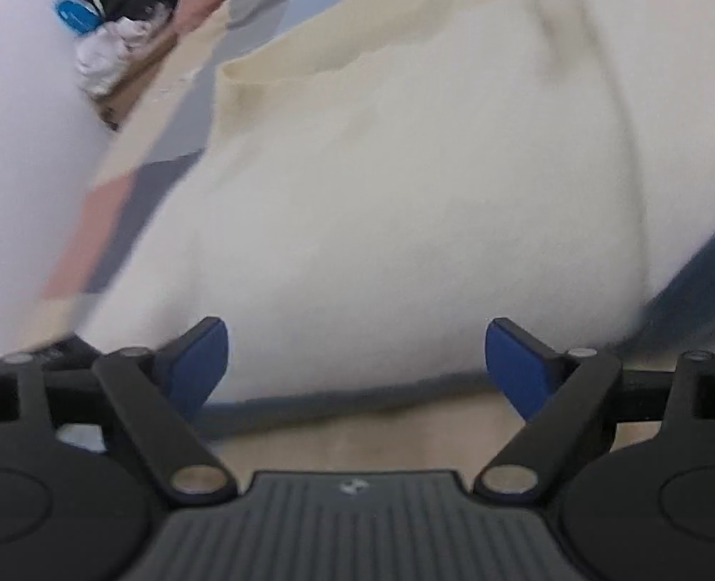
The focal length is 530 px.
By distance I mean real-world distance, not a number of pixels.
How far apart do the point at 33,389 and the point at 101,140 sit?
147.5 centimetres

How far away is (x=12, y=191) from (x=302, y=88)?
1097mm

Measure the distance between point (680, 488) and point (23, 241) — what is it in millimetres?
1405

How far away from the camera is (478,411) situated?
21.9cm

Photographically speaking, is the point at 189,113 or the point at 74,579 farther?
the point at 189,113

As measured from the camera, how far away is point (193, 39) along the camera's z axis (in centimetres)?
89.1

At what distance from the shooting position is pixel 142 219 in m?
0.56

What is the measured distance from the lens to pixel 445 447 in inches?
8.63

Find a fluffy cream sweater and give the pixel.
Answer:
(406, 186)

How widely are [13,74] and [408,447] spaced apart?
143.0cm

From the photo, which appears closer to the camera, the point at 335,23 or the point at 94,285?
the point at 335,23

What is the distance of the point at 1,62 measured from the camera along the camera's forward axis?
1074 millimetres

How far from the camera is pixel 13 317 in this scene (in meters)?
1.11

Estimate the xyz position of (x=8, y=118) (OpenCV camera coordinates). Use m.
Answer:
(-0.913, -0.408, 1.103)

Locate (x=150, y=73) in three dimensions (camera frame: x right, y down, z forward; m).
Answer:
(-0.522, -0.523, 1.165)

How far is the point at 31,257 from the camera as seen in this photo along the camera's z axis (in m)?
1.16

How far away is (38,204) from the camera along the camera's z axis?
46.28 inches

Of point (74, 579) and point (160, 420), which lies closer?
point (74, 579)
